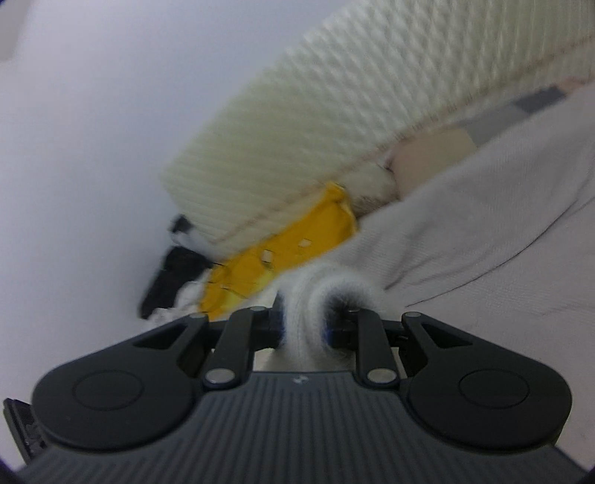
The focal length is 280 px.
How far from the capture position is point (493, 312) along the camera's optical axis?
0.305 meters

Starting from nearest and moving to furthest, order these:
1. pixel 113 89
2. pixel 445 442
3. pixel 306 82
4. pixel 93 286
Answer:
1. pixel 445 442
2. pixel 306 82
3. pixel 113 89
4. pixel 93 286

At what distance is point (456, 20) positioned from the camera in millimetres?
414

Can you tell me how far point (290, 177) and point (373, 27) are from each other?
0.459m

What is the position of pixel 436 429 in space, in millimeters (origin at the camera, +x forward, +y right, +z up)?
(40, 26, -38)

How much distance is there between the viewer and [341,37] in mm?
521

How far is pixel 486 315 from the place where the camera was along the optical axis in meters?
0.311

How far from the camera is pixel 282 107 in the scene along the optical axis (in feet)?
2.144

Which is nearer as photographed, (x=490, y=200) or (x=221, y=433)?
(x=221, y=433)

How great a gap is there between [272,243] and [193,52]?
0.640 meters

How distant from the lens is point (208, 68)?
0.682 m

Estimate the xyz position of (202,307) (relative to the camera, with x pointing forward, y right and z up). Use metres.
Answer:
(0.840, -0.330, -0.233)

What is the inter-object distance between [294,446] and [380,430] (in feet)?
0.054

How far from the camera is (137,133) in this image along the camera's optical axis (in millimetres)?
872

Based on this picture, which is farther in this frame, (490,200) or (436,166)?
(436,166)

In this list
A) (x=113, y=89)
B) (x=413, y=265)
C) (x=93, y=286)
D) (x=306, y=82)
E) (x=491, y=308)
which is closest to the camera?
(x=491, y=308)

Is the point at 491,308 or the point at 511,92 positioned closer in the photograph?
the point at 491,308

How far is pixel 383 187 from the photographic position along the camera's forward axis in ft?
2.202

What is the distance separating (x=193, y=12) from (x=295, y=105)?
0.458 m

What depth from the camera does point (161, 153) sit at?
0.906m

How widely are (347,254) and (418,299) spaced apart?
16.4 centimetres

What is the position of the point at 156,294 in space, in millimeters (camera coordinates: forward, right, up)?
(1092, -657, -261)

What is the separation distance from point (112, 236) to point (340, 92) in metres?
1.198
